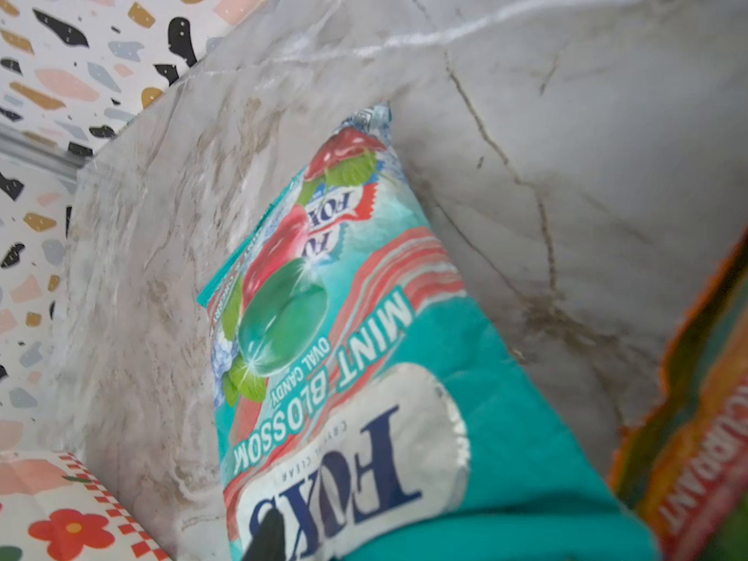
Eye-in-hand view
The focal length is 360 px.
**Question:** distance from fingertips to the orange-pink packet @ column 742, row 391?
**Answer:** 3.4 in.

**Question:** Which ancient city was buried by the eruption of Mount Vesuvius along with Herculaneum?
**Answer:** Pompeii

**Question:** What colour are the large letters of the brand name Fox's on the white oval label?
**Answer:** The large letters are dark blue.

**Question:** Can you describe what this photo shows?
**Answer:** A teal packet of Fox's Mint Blossom oval candy lies on a grey marble-patterned surface. Part of another colourful packet shows at the right edge. Speckled terrazzo-style patterns and a floral item with a red checkered border are on the left.

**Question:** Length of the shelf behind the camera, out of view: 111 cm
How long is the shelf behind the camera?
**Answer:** 111 cm

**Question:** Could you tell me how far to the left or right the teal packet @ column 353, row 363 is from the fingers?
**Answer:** 0.3 in right.

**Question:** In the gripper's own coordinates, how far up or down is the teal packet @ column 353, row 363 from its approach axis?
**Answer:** 1.3 in up.

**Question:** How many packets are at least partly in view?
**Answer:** Two packets

